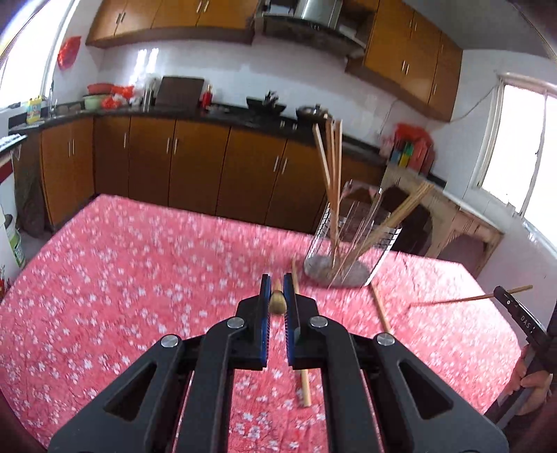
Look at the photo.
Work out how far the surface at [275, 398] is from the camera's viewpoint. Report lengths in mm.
around 172 millimetres
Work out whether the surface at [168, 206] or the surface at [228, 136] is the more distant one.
the surface at [168, 206]
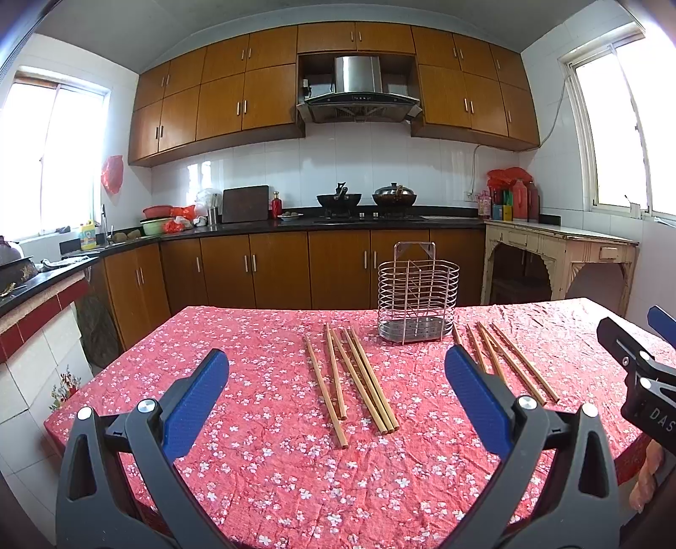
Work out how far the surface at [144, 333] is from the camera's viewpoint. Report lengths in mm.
around 1386 millimetres
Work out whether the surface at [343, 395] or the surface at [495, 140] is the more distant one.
the surface at [495, 140]
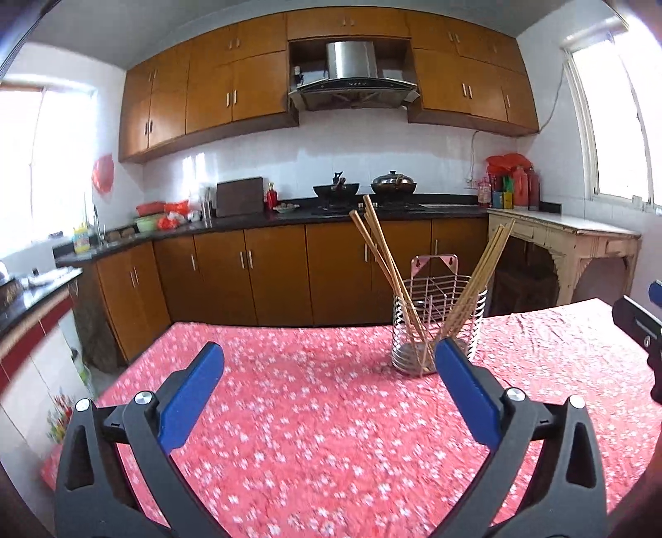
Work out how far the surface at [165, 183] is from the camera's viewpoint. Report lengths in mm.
around 1956 millimetres
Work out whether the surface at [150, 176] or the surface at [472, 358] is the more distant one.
the surface at [150, 176]
